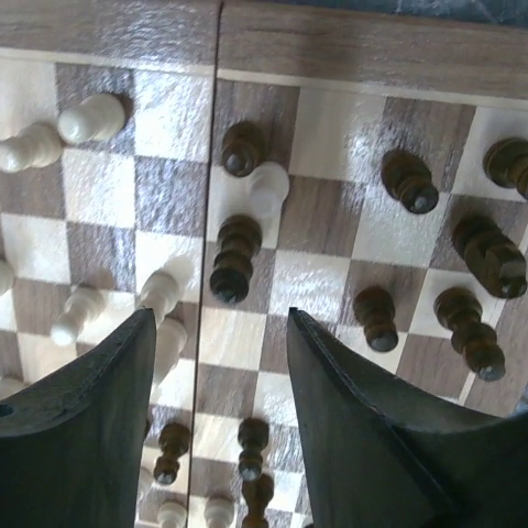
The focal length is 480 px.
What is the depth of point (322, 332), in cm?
12.0
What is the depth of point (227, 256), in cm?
15.6
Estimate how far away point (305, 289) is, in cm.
19.5
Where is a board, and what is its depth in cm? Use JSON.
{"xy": [356, 85], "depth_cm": 15.9}
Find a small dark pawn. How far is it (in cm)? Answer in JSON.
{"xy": [373, 305], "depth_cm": 18.5}
